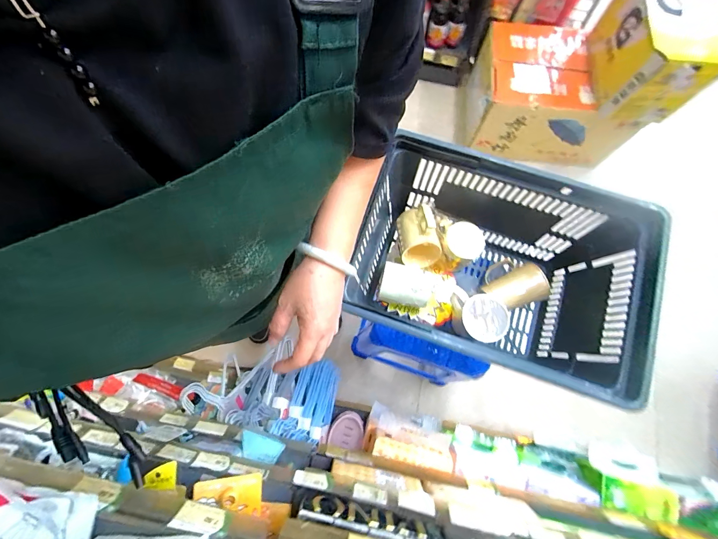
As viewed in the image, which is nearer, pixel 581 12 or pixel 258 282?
pixel 258 282

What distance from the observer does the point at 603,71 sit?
103.4cm

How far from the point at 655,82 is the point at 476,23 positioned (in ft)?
1.95

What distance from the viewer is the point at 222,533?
15.67 inches

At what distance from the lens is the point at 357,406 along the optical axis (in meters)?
1.00

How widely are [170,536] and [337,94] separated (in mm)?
490

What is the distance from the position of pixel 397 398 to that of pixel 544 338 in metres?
0.59

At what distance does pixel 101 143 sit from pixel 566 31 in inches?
61.62

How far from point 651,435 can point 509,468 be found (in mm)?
705

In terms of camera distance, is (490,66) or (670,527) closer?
(670,527)

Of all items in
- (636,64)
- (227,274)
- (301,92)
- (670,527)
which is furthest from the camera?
(636,64)

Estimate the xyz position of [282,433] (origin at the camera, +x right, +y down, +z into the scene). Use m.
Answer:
(-0.185, 0.397, 0.790)

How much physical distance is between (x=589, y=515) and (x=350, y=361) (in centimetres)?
69.7

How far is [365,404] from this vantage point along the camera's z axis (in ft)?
3.33

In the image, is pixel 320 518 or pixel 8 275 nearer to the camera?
pixel 8 275

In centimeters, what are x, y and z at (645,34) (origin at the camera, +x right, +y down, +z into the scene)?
(73.7, -60.4, 83.8)

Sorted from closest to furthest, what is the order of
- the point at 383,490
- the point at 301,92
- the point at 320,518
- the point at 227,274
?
1. the point at 301,92
2. the point at 227,274
3. the point at 320,518
4. the point at 383,490

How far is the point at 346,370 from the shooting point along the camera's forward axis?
3.555 feet

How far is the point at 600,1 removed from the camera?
1047 millimetres

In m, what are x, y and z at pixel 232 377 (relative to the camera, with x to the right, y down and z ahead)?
(-0.384, 0.328, 0.988)

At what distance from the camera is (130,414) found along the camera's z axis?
0.75 metres

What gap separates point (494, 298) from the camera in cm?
62.0

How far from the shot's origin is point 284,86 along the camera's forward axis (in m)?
0.17
